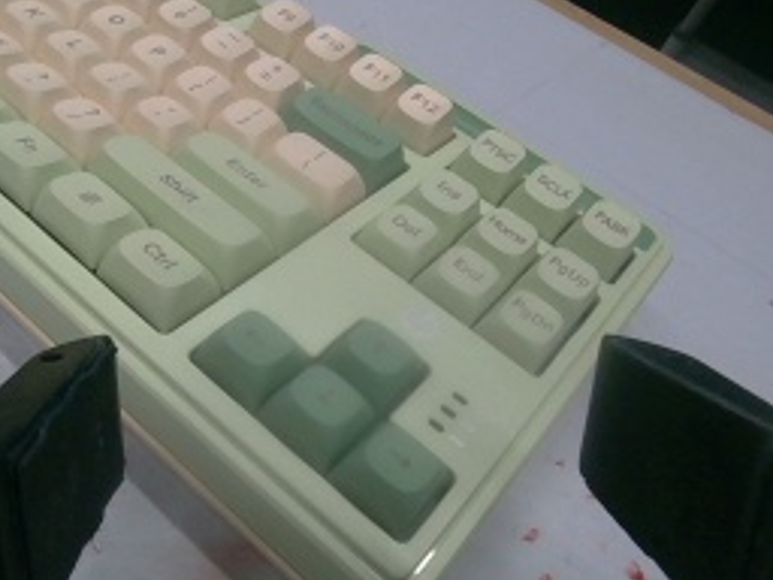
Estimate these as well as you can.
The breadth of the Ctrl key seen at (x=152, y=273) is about 0.023 meters.
